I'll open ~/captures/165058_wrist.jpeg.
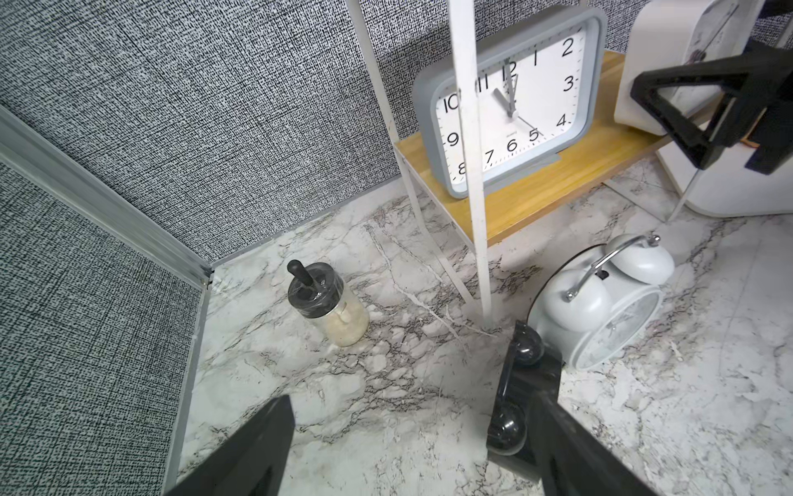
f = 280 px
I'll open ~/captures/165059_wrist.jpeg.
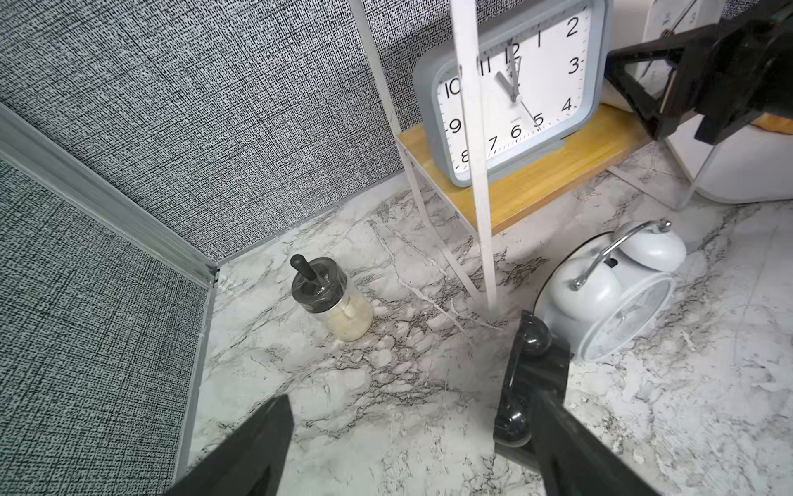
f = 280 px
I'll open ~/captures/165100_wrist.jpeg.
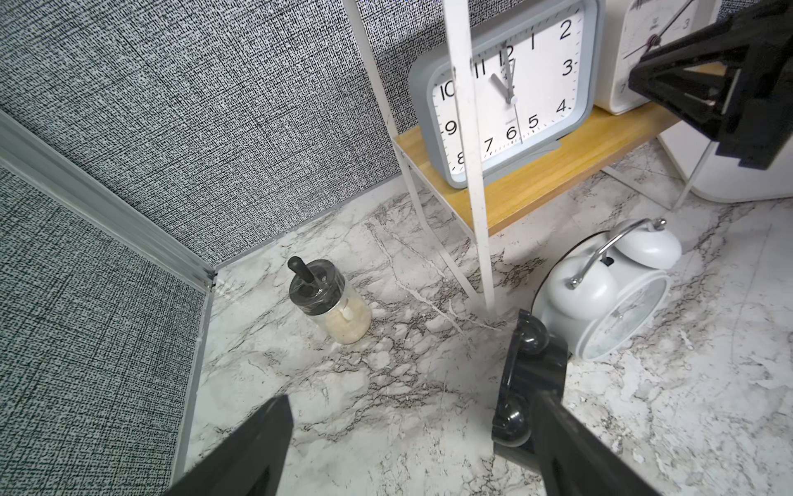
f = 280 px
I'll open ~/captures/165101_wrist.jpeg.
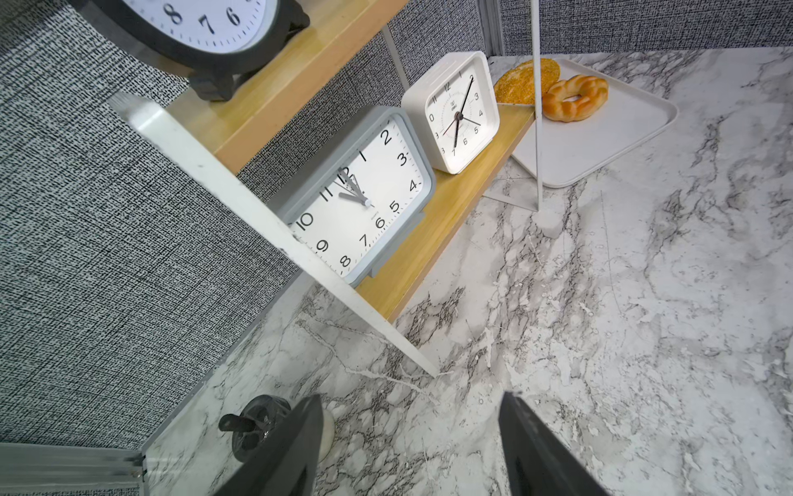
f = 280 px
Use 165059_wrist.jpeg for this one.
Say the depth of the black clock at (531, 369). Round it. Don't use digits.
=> eight inches
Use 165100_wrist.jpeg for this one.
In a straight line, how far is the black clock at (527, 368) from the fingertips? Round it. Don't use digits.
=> six inches
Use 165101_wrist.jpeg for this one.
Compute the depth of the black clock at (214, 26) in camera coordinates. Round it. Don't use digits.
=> six inches
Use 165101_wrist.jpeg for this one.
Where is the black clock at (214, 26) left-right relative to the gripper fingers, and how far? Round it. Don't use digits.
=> left: four inches
